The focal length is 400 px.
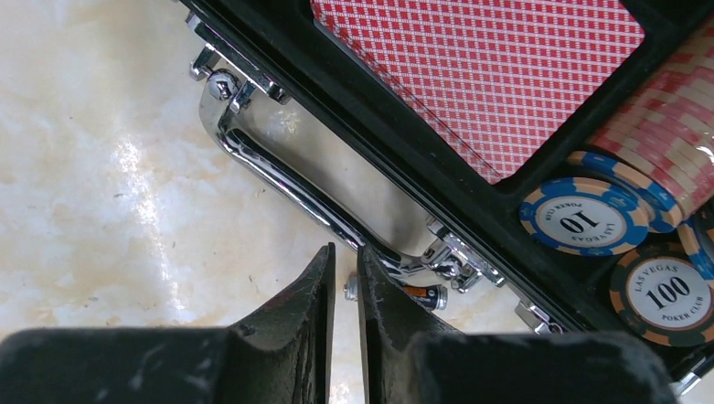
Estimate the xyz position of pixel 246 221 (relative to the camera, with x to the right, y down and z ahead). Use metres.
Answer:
(-0.045, 0.008, 0.162)

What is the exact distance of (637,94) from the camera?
124mm

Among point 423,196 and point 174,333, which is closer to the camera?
point 174,333

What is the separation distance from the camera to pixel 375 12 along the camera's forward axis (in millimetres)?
120

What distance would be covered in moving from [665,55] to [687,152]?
0.115 feet

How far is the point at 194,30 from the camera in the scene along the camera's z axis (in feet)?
0.355

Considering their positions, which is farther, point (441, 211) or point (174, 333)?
point (441, 211)

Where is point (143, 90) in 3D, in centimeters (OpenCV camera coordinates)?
(-8.0, -4.1, 14.6)

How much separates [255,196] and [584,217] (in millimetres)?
121

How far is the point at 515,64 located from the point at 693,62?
0.050 meters

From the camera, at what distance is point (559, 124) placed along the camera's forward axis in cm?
13.3

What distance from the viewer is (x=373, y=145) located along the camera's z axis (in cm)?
11.6

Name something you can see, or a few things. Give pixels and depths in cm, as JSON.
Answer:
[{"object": "case", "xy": [362, 114], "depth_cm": 11.1}]

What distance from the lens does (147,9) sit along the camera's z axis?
139 millimetres

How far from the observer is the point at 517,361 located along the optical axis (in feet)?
0.108

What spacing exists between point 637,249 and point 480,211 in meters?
0.086

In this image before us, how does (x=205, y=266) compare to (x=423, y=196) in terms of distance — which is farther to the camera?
(x=205, y=266)

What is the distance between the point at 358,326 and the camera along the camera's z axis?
0.177 m
